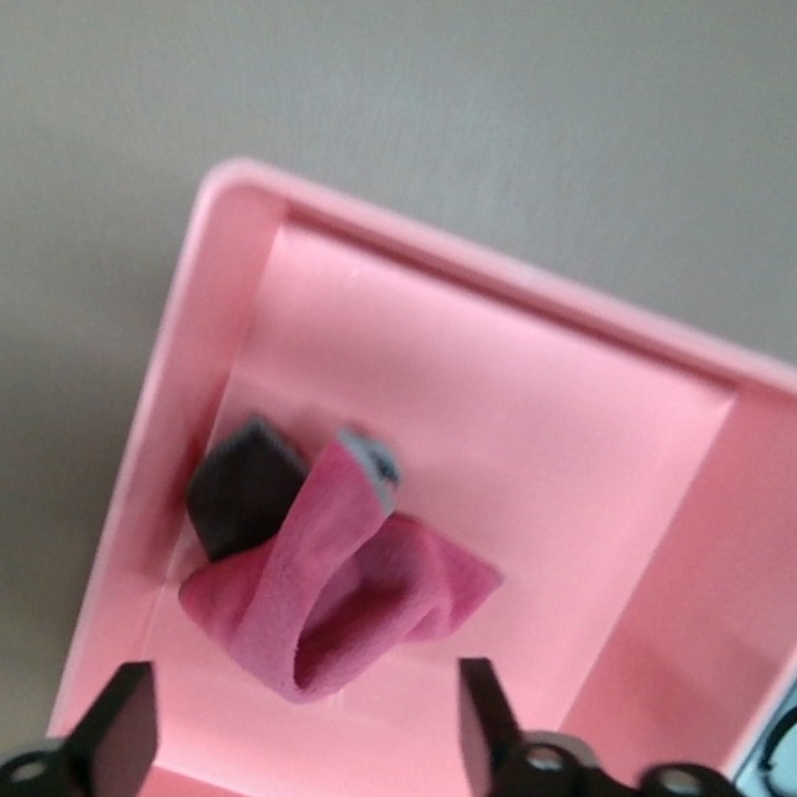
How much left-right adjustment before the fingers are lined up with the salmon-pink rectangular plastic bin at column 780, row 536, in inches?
right: 6.9 inches
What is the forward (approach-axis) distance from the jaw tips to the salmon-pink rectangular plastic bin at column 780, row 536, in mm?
100 millimetres
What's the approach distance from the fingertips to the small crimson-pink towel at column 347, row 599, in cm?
12.3 centimetres
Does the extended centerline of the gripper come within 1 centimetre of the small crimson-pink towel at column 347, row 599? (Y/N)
N
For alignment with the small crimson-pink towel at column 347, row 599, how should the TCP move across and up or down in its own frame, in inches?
right: 0.4 inches; down: 1.0 inches
